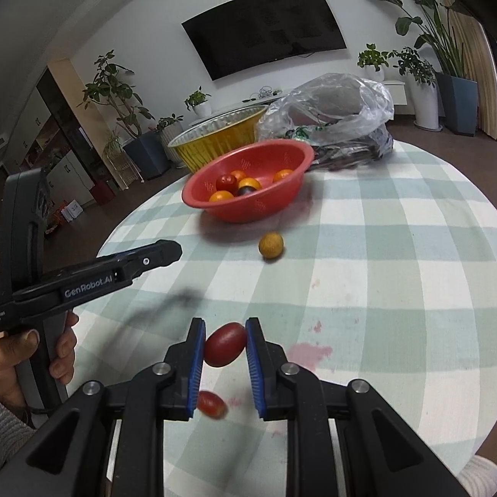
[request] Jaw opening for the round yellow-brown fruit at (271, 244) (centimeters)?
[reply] 2.6 cm
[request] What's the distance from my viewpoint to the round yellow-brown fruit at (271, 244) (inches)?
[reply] 9.1 in
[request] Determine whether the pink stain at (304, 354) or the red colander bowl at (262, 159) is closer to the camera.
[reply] The pink stain
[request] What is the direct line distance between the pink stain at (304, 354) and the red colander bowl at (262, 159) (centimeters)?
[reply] 32.5 cm
